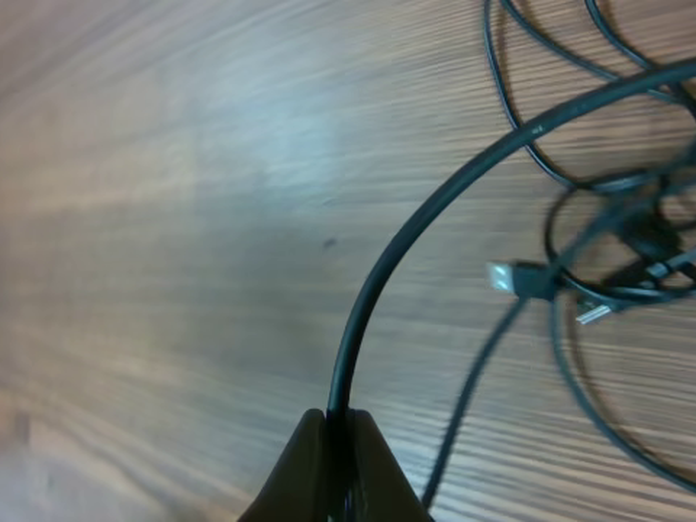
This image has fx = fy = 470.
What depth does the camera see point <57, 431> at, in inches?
19.7 inches
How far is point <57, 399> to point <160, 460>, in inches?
7.0 inches
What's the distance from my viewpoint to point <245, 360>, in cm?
33.2 centimeters
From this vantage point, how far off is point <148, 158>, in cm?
37.4 centimeters
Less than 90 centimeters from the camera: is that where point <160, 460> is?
yes
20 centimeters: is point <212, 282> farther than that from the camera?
yes
